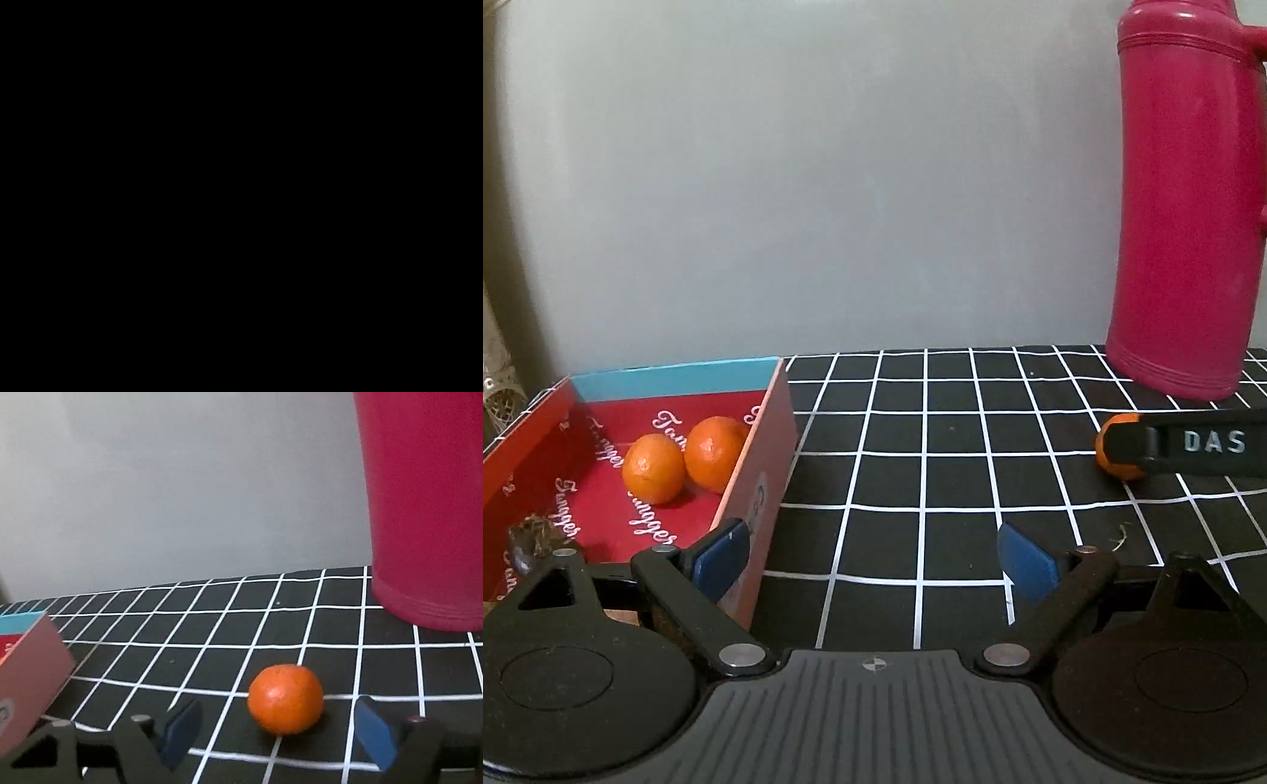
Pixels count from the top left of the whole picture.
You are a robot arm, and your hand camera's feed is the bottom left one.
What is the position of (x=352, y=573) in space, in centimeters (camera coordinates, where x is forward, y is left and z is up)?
(32.0, -10.1, 1.5)

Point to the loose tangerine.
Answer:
[285,699]

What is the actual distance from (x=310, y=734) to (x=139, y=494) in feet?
1.063

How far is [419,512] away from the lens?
200 millimetres

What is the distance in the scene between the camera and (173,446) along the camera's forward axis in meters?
0.355

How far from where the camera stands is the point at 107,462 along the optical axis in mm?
387

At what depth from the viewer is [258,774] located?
16.6cm

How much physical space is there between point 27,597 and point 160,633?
0.400 metres

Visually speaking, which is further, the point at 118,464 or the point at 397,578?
the point at 118,464

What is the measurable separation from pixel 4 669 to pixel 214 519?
0.832ft

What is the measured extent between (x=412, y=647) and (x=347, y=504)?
165 mm

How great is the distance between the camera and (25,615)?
11.10 inches

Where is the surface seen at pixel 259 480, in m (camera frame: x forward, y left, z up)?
(0.346, -0.016, 0.106)

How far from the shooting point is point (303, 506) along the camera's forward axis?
0.345 metres

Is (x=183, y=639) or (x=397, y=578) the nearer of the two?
(x=397, y=578)

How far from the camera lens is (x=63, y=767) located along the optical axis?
2.50 inches

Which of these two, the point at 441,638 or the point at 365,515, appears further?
the point at 365,515

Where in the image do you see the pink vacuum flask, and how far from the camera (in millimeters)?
(447, 472), 176 millimeters

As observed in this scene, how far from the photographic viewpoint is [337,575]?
0.322m
